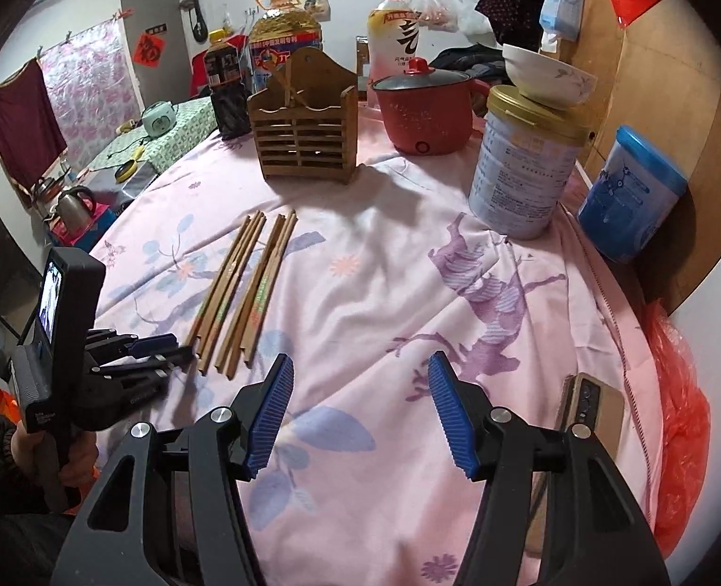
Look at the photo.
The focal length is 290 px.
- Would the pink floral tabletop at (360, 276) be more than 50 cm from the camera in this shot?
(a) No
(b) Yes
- (a)
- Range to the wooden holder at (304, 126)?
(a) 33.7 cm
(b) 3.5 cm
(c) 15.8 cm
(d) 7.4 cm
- (a)
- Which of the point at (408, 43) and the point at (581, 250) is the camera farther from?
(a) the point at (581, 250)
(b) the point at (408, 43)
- (b)
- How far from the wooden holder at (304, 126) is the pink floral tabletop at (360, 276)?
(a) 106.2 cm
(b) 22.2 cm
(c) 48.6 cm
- (b)
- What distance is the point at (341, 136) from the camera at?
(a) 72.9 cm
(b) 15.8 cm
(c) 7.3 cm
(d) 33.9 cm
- (d)
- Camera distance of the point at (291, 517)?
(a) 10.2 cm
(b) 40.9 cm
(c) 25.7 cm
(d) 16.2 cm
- (d)
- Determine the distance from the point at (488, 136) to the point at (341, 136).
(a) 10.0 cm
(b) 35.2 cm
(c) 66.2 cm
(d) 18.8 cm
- (d)
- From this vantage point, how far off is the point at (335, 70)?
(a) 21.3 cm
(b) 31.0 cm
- (b)
